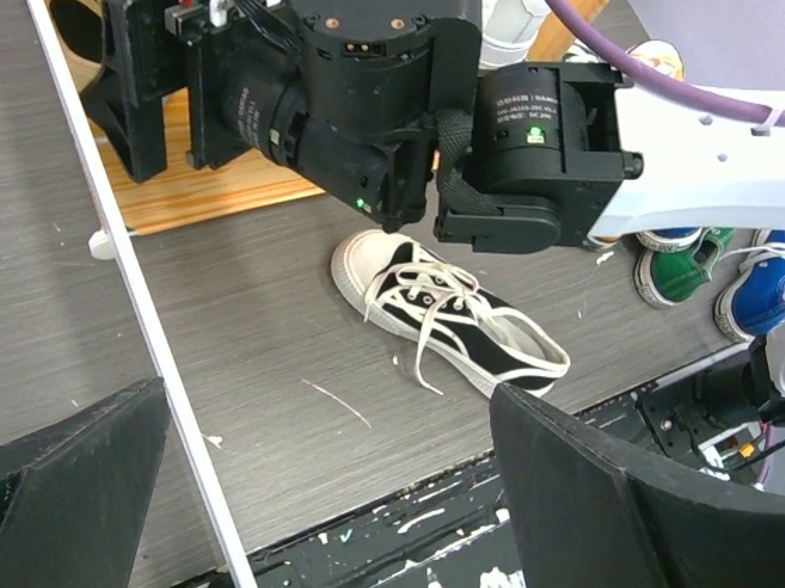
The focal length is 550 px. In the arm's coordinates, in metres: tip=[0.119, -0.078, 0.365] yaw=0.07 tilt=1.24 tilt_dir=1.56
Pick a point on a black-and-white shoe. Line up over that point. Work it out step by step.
Black-and-white shoe: pixel (417, 296)
Going straight down, the gripper lands at: (230, 482)
Offset right in the image ≈ 0.158 m
Offset up in the image ≈ 0.170 m
Image right, in the arm's axes = (cos(yaw), sin(yaw)) = (cos(0.07), sin(0.07)) = (0.998, 0.070)
Image up, in the arm's axes = (-sin(yaw), cos(yaw)) = (-0.070, 0.998)
Move = offset right * image right + offset up * image up = 0.158 * (0.998, 0.070) + 0.170 * (-0.070, 0.998) = (0.146, 0.181) m
New position = tip + move = (0.119, -0.078) + (0.146, 0.181) = (0.265, 0.103) m
Distance to move = sqrt(0.146^2 + 0.181^2) = 0.233 m
Lined up before moving (within 0.02 m)? 0.233 >= 0.02, so no
